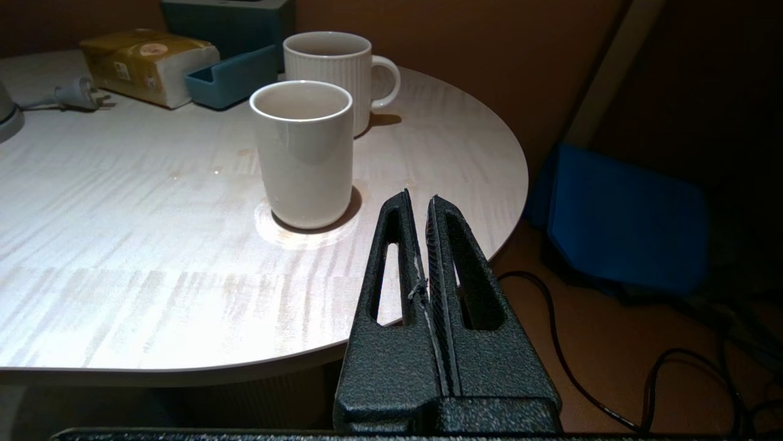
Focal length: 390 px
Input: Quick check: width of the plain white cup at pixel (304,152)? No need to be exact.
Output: Best guess: 7 centimetres.
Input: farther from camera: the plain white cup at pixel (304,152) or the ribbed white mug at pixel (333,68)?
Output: The ribbed white mug.
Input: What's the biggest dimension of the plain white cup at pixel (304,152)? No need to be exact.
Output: It measures roughly 11 centimetres.
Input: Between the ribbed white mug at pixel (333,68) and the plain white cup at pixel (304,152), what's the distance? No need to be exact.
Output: 16 centimetres
